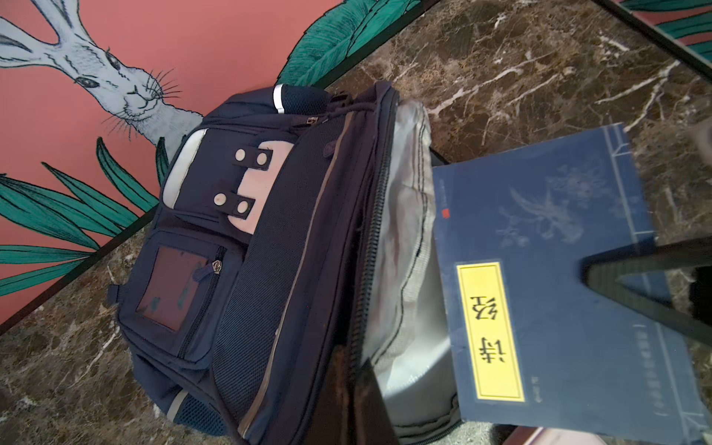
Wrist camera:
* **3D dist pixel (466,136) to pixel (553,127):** 4.4 inches
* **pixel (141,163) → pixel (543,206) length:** 19.2 inches
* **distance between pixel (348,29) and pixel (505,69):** 9.8 inches
